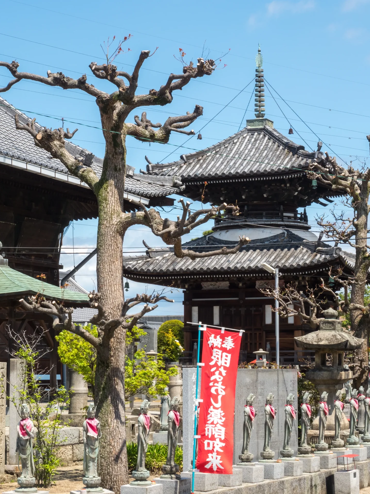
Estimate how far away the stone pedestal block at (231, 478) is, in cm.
1207.0
